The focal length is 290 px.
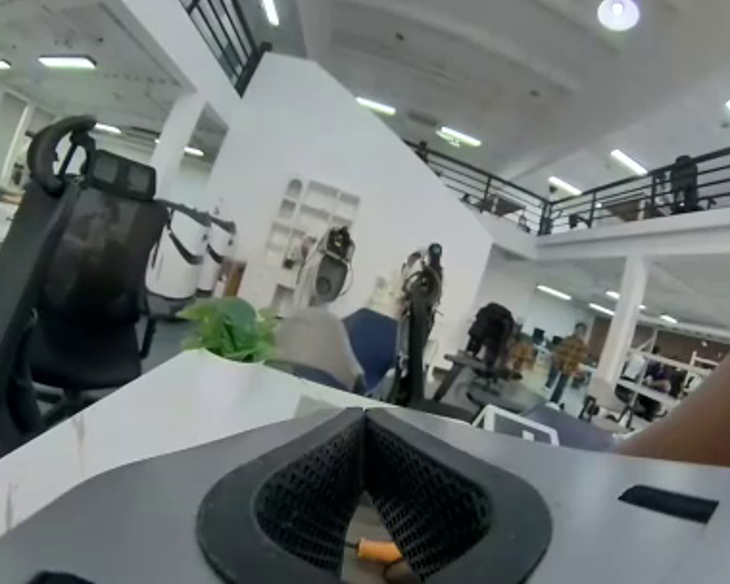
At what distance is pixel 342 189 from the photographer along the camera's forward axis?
338.2 cm

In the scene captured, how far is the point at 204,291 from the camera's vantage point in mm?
2843

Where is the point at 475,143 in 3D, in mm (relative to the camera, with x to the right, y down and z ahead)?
(2975, -3920, 6872)

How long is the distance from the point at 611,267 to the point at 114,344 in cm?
587.9

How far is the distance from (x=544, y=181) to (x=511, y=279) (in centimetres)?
349.5

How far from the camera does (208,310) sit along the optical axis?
38.6 cm

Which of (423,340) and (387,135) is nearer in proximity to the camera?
(423,340)

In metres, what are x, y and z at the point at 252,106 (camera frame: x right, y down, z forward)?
(-1.478, -2.428, 3.210)

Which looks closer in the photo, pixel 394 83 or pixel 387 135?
pixel 387 135

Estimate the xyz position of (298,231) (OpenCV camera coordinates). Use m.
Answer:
(-0.782, -0.711, 3.307)

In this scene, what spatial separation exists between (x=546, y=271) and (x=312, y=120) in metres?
5.717

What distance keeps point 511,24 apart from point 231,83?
4.691 m

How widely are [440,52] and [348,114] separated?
3.245 m

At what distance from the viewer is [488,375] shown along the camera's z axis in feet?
10.129

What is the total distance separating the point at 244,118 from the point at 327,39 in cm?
359.6

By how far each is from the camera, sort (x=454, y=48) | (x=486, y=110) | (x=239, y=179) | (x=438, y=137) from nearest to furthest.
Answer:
1. (x=239, y=179)
2. (x=454, y=48)
3. (x=486, y=110)
4. (x=438, y=137)

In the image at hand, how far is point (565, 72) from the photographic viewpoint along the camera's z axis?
12.884 feet

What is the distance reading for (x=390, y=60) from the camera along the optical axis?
5.144 m

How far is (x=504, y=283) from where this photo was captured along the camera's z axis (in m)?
5.862

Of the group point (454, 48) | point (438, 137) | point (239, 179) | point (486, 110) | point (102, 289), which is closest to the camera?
point (102, 289)

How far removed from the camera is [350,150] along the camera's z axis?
3.385 metres

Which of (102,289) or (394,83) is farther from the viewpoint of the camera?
(394,83)

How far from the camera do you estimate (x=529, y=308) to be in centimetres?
600.1
